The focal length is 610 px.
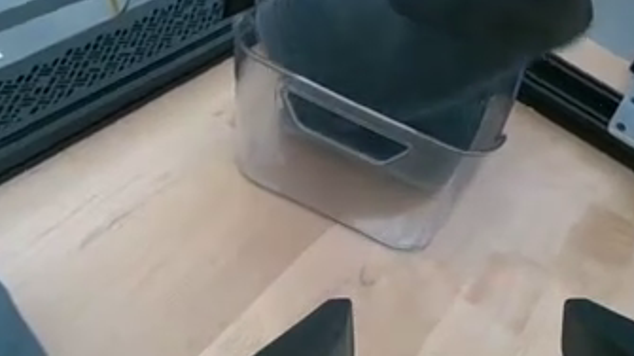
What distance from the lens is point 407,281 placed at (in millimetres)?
395

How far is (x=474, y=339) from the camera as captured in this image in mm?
373

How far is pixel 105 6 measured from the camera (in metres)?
2.017

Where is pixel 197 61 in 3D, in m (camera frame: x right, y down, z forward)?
(-0.089, -0.088, 0.487)

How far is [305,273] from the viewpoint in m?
0.385

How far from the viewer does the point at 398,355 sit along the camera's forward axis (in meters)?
0.357

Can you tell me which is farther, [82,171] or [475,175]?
[475,175]

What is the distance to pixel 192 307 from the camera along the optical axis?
0.355m

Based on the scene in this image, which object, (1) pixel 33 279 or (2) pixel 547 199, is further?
(2) pixel 547 199

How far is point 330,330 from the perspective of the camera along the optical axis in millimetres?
91

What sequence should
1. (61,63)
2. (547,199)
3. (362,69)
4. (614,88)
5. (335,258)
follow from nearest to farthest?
(362,69) < (335,258) < (547,199) < (614,88) < (61,63)

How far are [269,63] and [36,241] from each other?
0.167 metres

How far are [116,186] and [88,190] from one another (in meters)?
0.016

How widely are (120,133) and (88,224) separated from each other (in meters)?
0.079

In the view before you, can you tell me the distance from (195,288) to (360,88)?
0.150 meters

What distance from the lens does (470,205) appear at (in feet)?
1.489

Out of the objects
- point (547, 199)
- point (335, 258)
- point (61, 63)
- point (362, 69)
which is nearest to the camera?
point (362, 69)

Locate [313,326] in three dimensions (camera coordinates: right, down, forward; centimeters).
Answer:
(0.0, 2.3, 9.4)

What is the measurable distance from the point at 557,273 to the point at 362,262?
0.479ft

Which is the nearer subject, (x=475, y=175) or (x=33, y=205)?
(x=33, y=205)

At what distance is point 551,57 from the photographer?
58.9 centimetres

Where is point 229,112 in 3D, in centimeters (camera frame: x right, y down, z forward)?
(-6.3, -4.8, 47.1)

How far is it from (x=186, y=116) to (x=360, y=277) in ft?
0.576
